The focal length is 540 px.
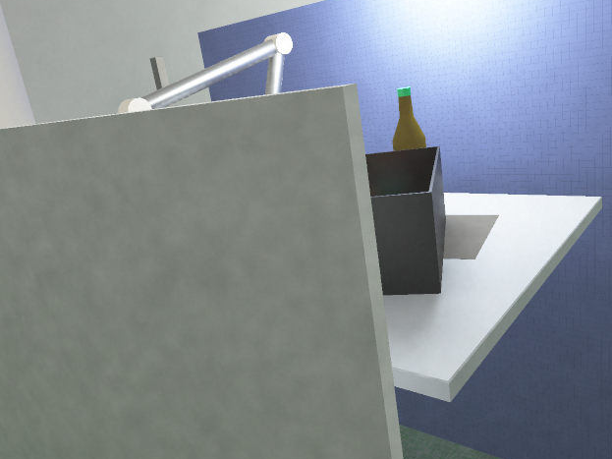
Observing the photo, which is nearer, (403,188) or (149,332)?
(149,332)

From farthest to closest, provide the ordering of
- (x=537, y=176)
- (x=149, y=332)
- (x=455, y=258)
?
(x=537, y=176) > (x=455, y=258) > (x=149, y=332)

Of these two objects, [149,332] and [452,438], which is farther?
[452,438]

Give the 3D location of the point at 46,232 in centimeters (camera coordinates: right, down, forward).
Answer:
(-41.1, 0.5, 85.8)

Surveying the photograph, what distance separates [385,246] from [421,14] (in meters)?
0.837

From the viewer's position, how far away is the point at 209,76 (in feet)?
4.563

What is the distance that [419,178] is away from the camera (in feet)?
4.007

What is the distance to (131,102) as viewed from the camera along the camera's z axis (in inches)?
49.10

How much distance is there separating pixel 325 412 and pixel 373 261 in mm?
190

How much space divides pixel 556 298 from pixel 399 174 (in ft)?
1.958

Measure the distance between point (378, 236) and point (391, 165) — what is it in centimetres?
39.7

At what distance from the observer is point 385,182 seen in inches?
49.00

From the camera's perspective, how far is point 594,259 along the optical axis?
53.43 inches

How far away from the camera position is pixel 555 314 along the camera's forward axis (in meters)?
1.466

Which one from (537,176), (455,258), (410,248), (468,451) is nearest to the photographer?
(410,248)

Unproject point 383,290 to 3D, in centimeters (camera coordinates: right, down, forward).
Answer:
(12.9, 10.1, 90.0)

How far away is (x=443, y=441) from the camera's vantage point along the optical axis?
1848 millimetres

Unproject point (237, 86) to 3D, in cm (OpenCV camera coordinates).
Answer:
(-24.6, -51.4, 193.5)

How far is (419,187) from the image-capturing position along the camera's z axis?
4.028ft

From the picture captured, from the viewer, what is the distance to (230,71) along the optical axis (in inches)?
56.40

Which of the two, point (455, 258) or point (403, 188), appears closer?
point (455, 258)

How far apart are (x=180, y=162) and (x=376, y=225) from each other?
1.251ft

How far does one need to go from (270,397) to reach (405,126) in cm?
78.4
